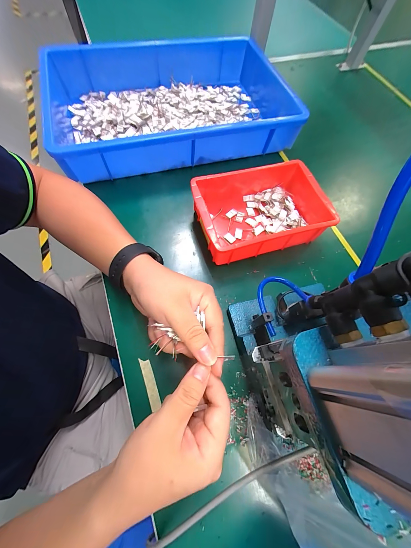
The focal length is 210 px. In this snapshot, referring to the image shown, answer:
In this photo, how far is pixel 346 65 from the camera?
21.52 inches

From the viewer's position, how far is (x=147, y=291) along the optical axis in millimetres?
223

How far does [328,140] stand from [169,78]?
0.359 metres

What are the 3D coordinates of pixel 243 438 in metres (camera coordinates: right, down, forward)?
(0.045, 0.192, 0.248)

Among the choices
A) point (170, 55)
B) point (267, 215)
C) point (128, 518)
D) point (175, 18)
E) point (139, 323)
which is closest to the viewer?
point (128, 518)

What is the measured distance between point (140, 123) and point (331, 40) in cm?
81.2

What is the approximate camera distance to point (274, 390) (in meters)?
0.200

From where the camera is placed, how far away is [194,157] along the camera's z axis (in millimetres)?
378

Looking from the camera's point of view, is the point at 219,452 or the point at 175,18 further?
the point at 175,18

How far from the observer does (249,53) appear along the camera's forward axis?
1.349 ft

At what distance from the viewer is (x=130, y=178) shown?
378 mm

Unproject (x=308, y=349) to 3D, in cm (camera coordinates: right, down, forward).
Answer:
(6.0, 4.4, 12.4)

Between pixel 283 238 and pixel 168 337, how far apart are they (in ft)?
0.670

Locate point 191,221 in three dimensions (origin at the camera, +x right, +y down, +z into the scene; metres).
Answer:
(-0.023, -0.089, 0.362)

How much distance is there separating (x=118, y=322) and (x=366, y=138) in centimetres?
65.0

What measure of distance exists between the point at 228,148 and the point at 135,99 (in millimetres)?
216

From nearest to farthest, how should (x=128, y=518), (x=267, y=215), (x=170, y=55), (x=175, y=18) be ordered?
(x=128, y=518), (x=267, y=215), (x=170, y=55), (x=175, y=18)

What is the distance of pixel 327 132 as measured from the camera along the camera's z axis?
466mm

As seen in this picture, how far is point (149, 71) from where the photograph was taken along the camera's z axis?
431mm

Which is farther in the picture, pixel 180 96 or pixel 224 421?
pixel 180 96

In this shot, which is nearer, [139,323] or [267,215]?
[139,323]

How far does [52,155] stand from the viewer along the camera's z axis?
291 mm

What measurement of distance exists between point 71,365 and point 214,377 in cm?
30.9
